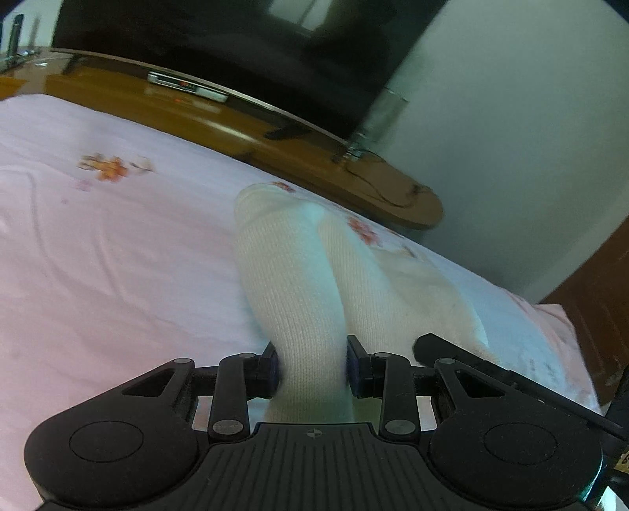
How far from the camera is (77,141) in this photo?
0.925 feet

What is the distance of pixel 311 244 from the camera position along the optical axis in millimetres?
173

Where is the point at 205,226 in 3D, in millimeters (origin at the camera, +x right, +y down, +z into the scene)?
(-125, -52, 319)

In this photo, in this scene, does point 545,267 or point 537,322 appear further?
point 545,267

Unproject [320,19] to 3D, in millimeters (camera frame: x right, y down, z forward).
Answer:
(16, -674, 571)

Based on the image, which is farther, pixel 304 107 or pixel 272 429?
pixel 304 107

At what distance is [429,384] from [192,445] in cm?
7.4

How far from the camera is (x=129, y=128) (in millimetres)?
354

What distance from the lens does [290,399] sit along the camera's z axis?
0.409ft

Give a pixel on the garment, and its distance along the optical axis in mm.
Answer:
[299,275], 154 mm

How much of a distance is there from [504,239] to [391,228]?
943 millimetres

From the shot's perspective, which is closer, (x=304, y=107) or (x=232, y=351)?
(x=232, y=351)

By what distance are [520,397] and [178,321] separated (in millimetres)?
241

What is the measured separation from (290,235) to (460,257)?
1496 millimetres

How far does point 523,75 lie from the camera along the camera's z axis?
0.757m

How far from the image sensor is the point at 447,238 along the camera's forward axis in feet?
4.470

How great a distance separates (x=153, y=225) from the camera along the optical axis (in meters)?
0.280

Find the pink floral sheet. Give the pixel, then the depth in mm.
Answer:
[118,256], 235 mm

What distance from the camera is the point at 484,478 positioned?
40 millimetres
